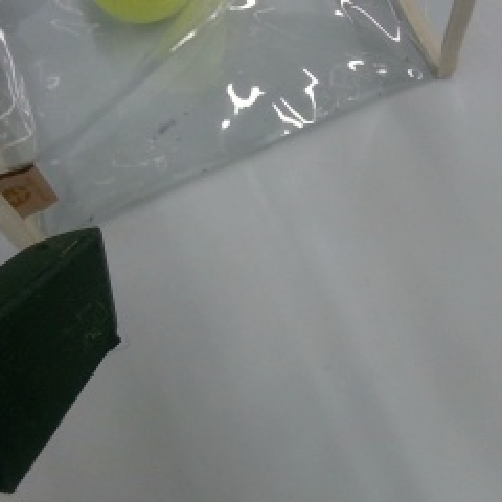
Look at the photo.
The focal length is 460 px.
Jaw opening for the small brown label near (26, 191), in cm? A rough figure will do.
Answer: about 2 cm
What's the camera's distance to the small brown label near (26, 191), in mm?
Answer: about 194 mm
